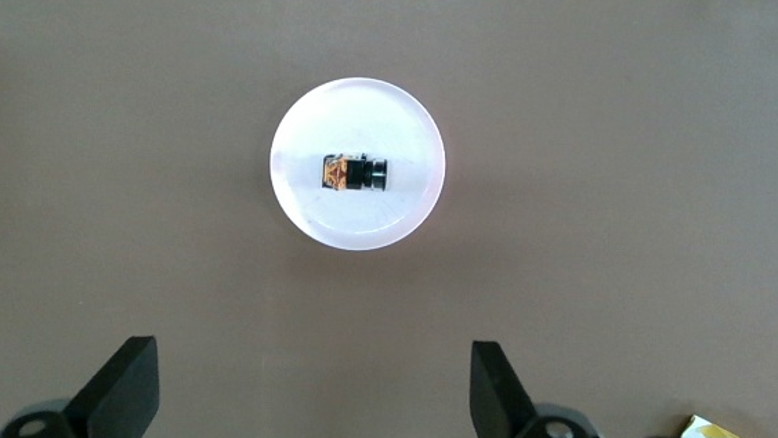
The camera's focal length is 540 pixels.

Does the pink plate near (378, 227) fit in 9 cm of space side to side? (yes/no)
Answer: No
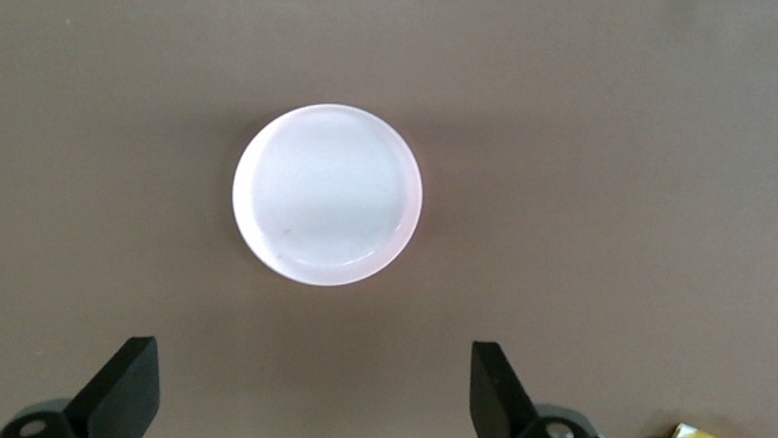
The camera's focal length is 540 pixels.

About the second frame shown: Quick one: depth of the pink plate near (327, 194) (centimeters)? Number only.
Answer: 53.8
